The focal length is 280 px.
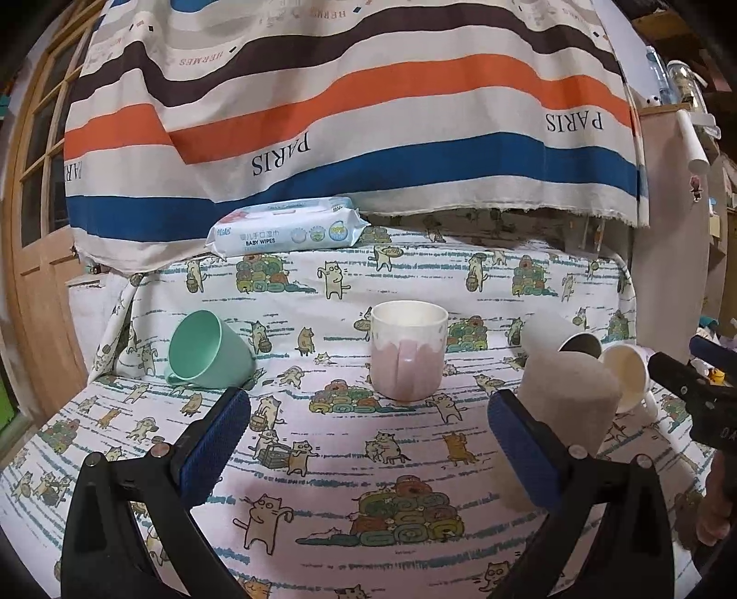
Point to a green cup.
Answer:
(207, 350)

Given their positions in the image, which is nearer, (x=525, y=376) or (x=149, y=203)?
(x=525, y=376)

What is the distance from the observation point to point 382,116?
0.341m

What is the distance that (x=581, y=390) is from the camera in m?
0.120

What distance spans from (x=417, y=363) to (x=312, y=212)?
0.224m

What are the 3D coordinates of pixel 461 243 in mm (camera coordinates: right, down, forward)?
(153, -105, 433)

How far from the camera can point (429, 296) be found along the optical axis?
37.4 cm

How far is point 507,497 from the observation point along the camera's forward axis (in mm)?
156

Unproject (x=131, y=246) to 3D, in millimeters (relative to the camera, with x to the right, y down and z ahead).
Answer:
(-331, -86, 290)

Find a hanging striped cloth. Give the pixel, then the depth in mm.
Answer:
(350, 115), 346 mm

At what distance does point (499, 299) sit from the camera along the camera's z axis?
38.4 centimetres

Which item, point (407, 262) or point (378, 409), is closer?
point (378, 409)

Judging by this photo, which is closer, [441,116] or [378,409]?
[378,409]

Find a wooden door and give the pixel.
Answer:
[32,231]

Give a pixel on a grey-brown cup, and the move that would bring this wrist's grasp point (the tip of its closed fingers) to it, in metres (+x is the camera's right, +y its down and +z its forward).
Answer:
(564, 406), offset (0.108, 0.019, -0.010)

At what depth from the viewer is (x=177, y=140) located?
29.0cm

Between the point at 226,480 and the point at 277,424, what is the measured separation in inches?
3.25

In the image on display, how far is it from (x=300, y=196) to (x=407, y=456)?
1.270ft

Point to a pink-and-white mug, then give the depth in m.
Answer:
(409, 353), 0.262 m

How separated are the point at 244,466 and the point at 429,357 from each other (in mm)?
197

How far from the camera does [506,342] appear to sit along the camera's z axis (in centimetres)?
41.6

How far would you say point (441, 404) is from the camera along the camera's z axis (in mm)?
282
